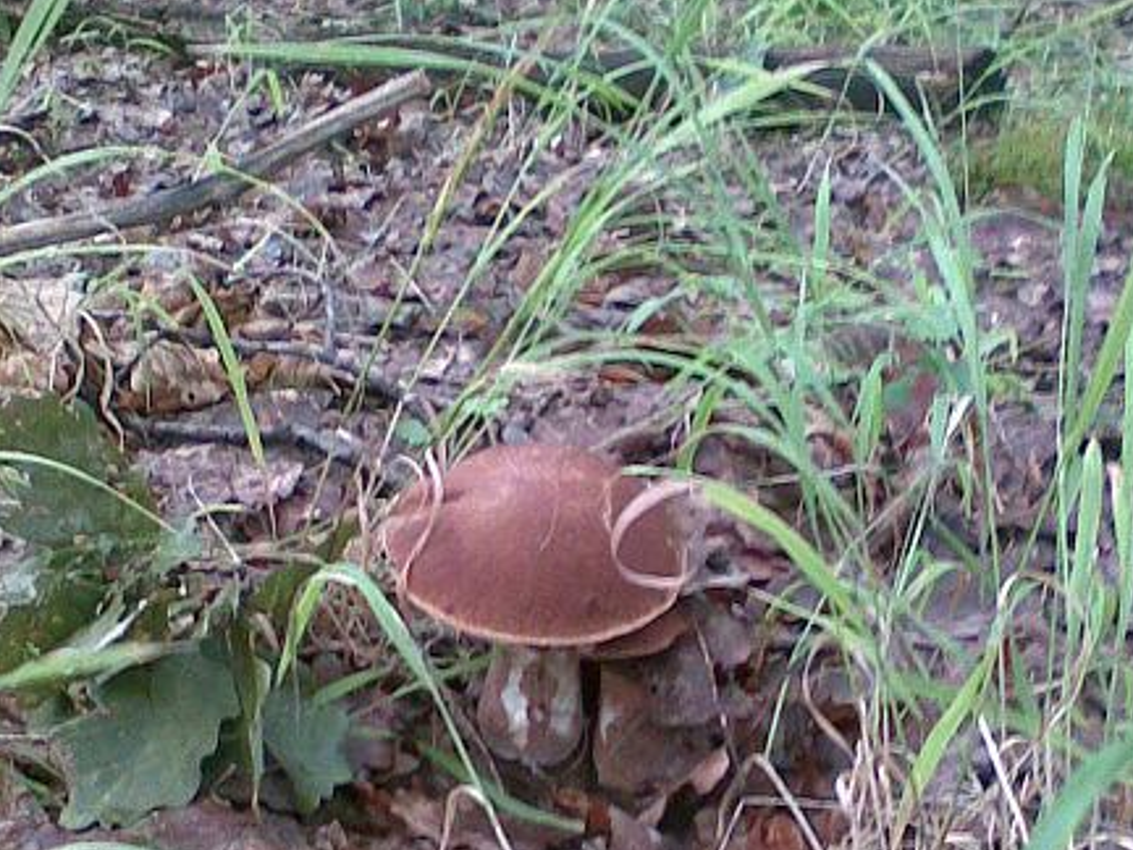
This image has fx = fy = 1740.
How wide is the mushroom from the gripper's point of view? Tell me briefly.
=> Looks like 0.096 metres.
How far is the broad green leaf at pixel (145, 738) from the mushroom at pixel (536, 575)? Tell me briefly.
=> ~0.137 metres
